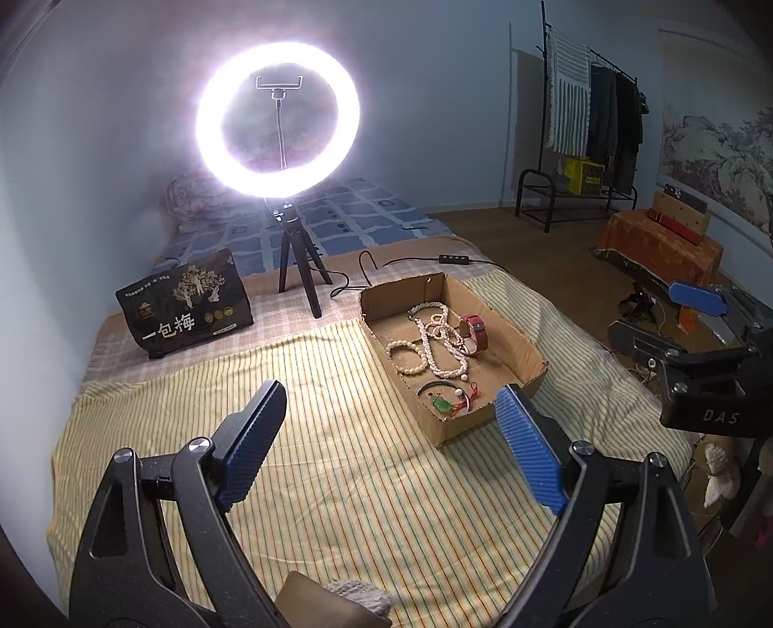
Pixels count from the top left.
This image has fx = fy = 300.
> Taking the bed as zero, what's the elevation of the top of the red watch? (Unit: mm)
61 millimetres.
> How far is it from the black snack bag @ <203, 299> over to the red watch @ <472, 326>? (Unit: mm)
442 millimetres.
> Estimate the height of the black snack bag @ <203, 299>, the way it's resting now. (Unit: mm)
133 millimetres.
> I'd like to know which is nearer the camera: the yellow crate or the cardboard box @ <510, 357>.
The cardboard box.
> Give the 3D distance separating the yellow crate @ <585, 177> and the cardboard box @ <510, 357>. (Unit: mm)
2156 millimetres.
